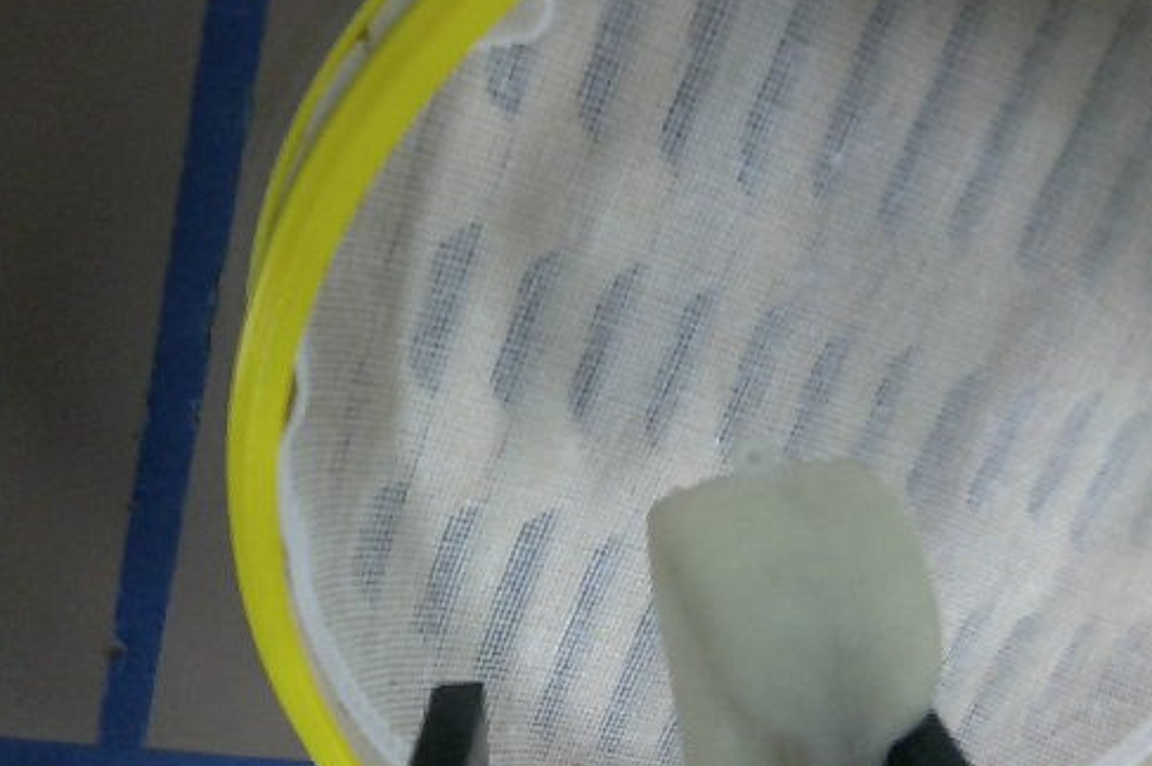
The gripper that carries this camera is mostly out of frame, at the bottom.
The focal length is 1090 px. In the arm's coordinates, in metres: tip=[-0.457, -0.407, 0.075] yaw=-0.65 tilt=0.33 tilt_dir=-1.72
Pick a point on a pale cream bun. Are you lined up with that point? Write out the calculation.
Pale cream bun: at (795, 639)
Going straight down, the gripper lands at: (672, 741)
Offset right in the picture ≈ 0.014 m
Offset up in the picture ≈ 0.024 m
Picture right, in the arm's axes = (cos(yaw), sin(yaw)) = (cos(-0.65), sin(-0.65)) = (0.796, -0.605)
Picture up, in the arm's axes = (-sin(yaw), cos(yaw)) = (0.605, 0.796)
Move = offset right · picture right + offset up · picture up = 0.014 · (0.796, -0.605) + 0.024 · (0.605, 0.796) = (0.026, 0.011) m
New position = tip + move = (-0.457, -0.407) + (0.026, 0.011) = (-0.431, -0.396) m
Length of the move = √(0.026² + 0.011²) = 0.028 m
Lined up (within 0.02 m)? 0.028 ≥ 0.02, so no
